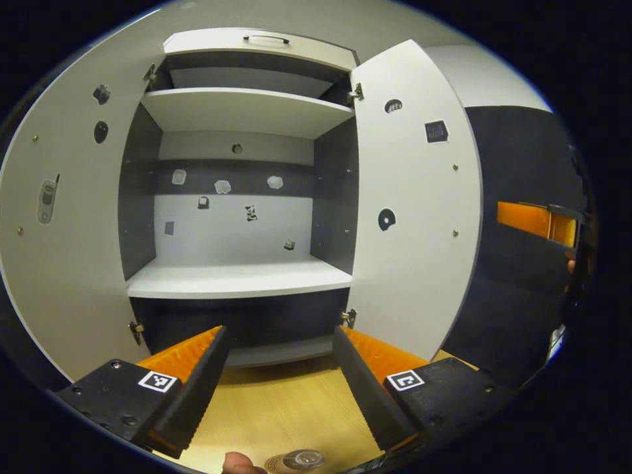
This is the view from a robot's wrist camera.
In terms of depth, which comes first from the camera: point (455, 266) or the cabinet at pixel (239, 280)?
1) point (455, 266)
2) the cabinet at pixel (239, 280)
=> 1)
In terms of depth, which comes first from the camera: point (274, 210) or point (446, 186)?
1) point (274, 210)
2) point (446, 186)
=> 2)
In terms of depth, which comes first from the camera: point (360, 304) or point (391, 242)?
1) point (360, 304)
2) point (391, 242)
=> 2)
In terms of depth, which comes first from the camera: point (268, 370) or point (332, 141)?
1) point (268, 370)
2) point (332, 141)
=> 1)
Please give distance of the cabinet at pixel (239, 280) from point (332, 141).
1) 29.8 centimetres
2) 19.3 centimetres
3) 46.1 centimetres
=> 3)
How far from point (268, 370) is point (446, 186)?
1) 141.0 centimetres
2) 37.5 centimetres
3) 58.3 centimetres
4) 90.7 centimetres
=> 3)
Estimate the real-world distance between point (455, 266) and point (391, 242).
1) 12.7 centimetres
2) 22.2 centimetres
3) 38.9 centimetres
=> 1)
